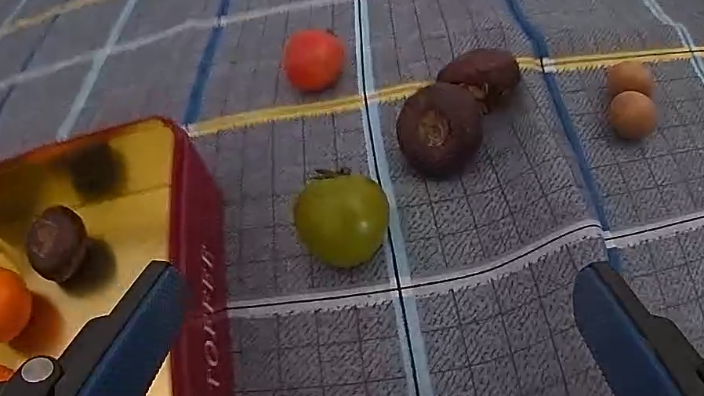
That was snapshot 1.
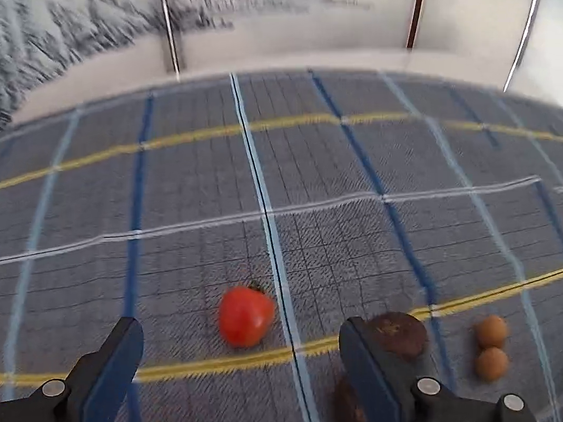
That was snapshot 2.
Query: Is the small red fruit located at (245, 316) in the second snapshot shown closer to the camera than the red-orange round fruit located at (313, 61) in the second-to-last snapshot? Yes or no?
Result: yes
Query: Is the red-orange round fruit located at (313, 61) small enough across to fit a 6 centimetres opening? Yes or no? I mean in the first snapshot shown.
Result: yes
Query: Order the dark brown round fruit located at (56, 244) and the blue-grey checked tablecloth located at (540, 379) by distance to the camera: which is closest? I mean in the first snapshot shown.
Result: the blue-grey checked tablecloth
